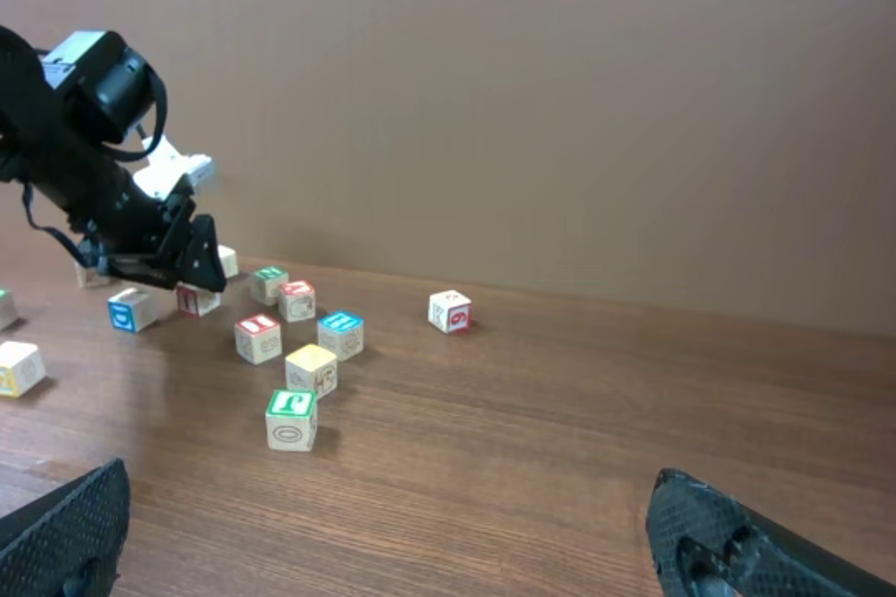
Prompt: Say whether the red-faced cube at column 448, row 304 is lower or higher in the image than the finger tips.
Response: In the image, the red-faced cube at column 448, row 304 appears higher than the finger tips.

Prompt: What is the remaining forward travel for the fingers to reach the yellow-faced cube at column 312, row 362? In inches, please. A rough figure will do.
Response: Still 11 in.

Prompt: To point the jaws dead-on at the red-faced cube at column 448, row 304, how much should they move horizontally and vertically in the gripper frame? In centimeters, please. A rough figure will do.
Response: It's 5 cm to the right and 15 cm down in the gripper's frame.

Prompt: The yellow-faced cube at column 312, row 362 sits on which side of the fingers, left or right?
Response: The yellow-faced cube at column 312, row 362? left.

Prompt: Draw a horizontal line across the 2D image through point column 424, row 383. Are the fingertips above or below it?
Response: In the 2D image, the fingertips are below point column 424, row 383.

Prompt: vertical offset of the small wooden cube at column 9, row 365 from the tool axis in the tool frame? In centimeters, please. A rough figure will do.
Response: Move the gripper 14 cm down.

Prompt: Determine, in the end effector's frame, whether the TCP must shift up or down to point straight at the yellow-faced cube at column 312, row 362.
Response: Move down.

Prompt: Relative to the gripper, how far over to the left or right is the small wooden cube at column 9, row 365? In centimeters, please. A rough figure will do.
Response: Around 29 cm to the left.

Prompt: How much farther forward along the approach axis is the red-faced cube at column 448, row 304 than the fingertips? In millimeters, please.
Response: Approx. 397 mm.

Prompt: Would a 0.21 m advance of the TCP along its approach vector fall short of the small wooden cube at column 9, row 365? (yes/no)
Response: Yes

